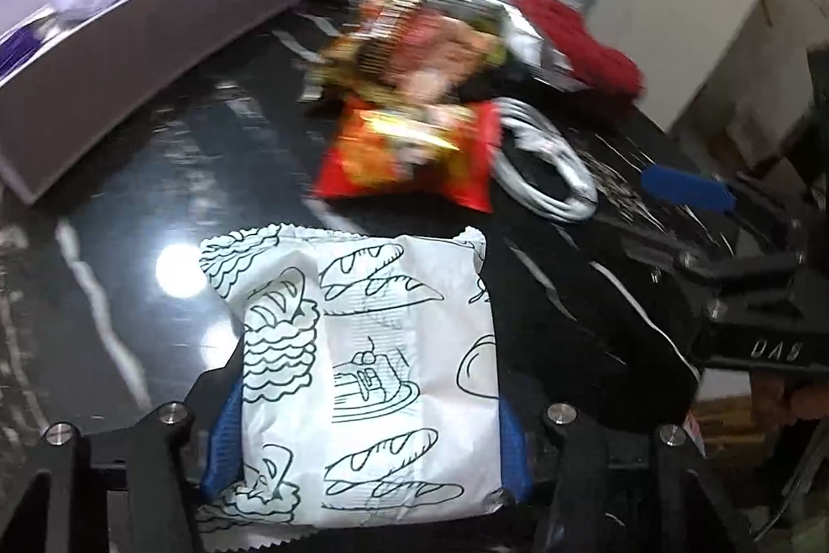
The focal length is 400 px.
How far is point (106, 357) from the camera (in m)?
0.113
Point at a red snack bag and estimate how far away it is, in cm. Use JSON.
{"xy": [438, 147], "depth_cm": 14.1}
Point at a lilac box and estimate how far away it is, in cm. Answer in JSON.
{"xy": [56, 106], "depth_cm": 13.0}
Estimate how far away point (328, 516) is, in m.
0.070
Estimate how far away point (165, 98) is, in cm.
18.4
